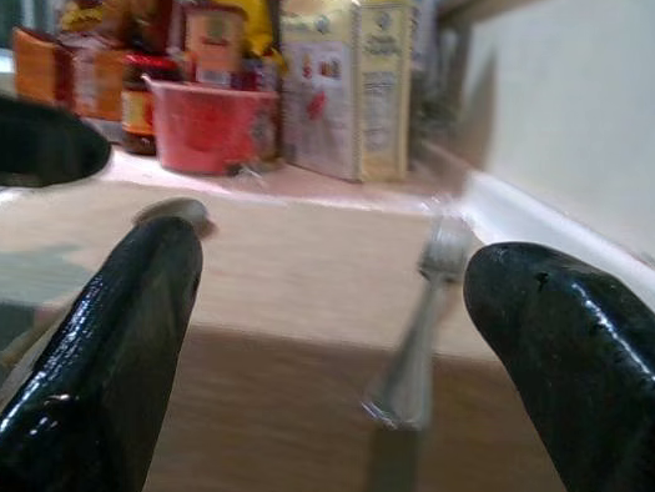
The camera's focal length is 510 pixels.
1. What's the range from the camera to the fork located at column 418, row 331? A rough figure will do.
Around 0.21 m
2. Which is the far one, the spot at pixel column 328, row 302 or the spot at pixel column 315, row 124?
The spot at pixel column 315, row 124
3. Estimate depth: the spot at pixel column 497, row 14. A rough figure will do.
Around 0.48 m
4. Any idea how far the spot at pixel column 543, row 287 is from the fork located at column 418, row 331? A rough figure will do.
Around 0.14 m
